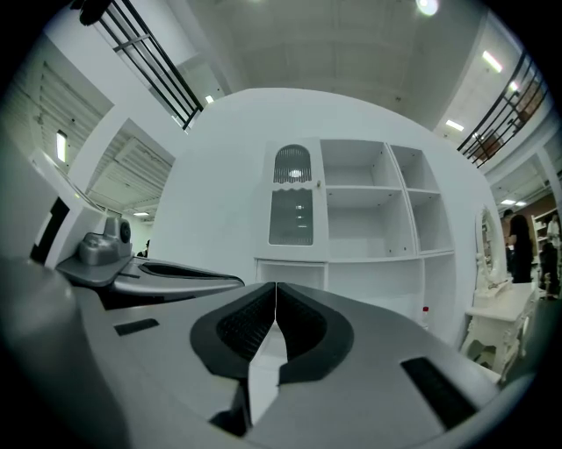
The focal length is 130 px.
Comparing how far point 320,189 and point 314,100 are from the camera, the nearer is point 320,189.
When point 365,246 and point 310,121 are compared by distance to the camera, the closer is point 365,246.
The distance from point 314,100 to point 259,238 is 1.644m.
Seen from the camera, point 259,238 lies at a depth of 0.551m.
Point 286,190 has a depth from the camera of 0.591m.
